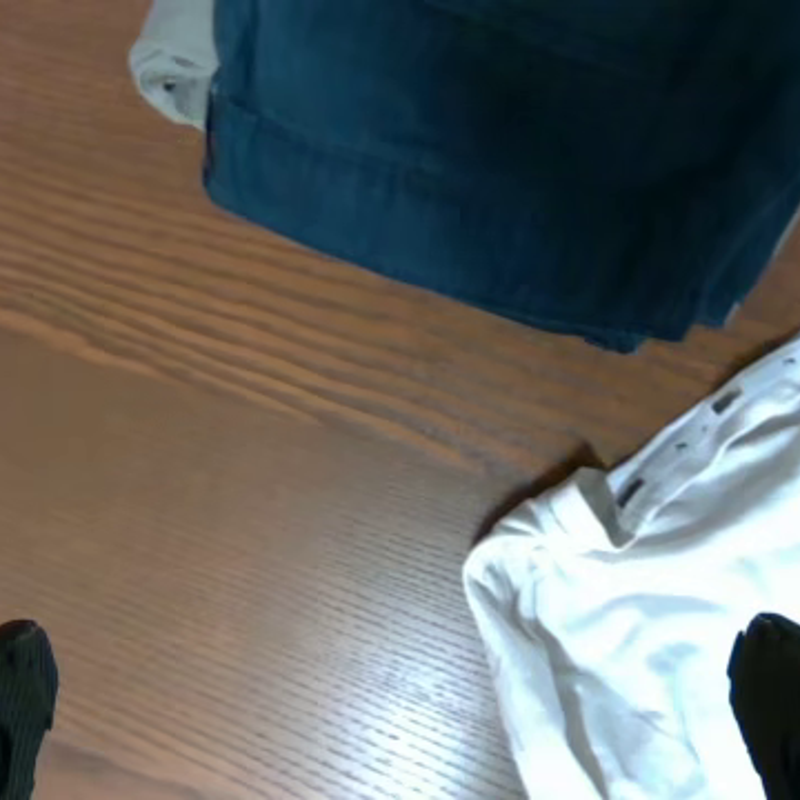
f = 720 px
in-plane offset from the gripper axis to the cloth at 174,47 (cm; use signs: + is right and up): [-9.1, 7.3]
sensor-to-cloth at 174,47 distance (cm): 29.7
